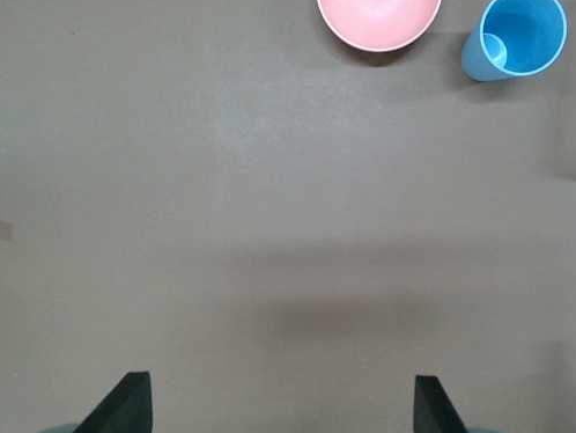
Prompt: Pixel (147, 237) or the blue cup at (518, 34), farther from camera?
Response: pixel (147, 237)

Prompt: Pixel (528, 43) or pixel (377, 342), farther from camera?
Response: pixel (377, 342)

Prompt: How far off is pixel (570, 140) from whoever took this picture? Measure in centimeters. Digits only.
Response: 52.1

